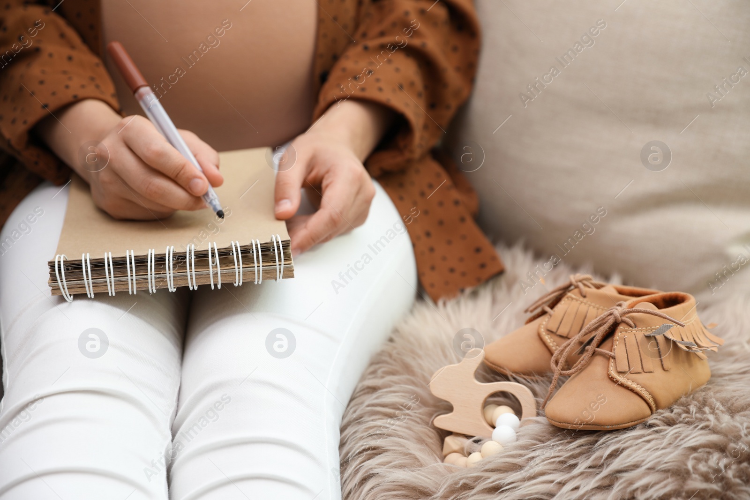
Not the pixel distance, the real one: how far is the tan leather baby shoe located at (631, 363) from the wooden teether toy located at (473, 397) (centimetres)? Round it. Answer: 10 cm.
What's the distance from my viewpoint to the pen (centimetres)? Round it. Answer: 44 cm.
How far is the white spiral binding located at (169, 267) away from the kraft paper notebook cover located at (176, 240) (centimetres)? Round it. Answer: 3 cm.
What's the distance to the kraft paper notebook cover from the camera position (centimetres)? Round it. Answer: 42 cm.
